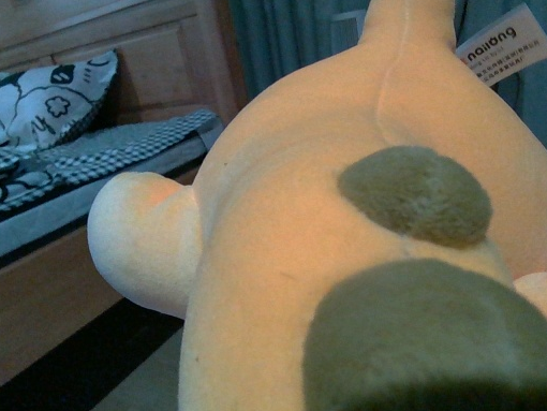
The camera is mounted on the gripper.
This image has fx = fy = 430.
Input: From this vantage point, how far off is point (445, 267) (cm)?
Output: It's 7.1 cm away.
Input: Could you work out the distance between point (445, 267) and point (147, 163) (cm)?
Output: approx 86.0 cm
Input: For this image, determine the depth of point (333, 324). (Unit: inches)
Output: Its depth is about 2.7 in.
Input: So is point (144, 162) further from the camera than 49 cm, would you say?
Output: yes
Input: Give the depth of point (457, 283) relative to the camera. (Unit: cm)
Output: Maybe 6.9 cm.
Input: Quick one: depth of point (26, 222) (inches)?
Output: It's roughly 28.6 in from the lens.
